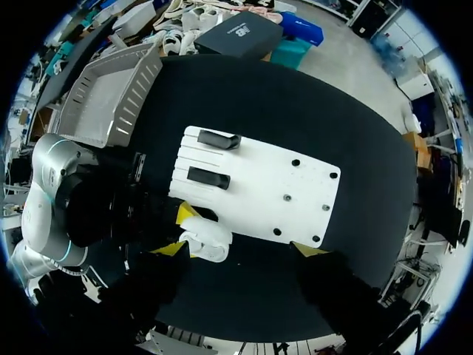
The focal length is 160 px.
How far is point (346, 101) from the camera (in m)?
0.26
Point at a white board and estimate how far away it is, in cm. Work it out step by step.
Pixel: (255, 207)
Edges: (241, 233), (265, 143)
Size in the image = √((265 − 241)² + (233 − 143)²) = 93 px
Real size ≈ 15.8 cm
Distance = focal length × real size ÷ size in the image = 160 × 15.8 ÷ 93 = 27.2 cm
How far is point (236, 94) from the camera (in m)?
0.26
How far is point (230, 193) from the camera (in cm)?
25.6
